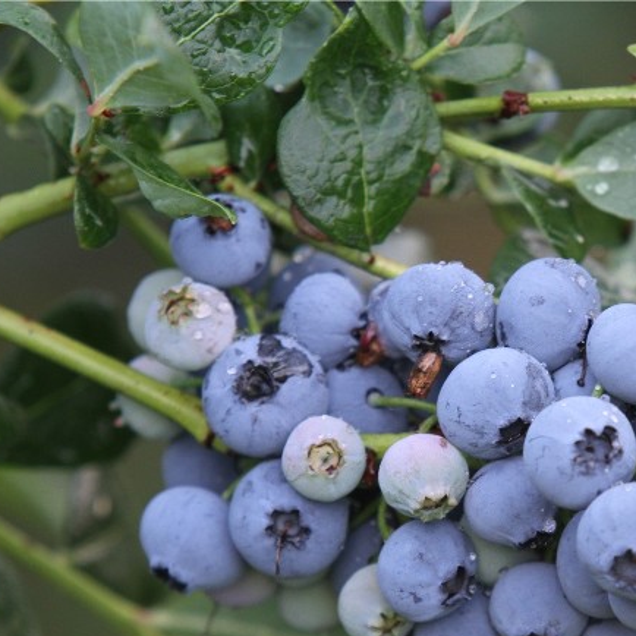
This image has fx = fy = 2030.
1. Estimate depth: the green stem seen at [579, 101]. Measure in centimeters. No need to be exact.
28
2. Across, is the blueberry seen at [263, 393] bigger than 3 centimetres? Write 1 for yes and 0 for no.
0
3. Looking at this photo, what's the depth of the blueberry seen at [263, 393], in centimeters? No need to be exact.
26
